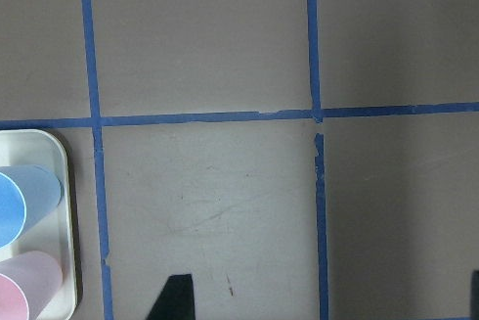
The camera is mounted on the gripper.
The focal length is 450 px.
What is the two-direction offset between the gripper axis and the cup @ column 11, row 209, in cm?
31.6 centimetres left, 7.5 centimetres down
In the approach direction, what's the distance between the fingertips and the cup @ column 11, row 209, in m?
0.311 metres
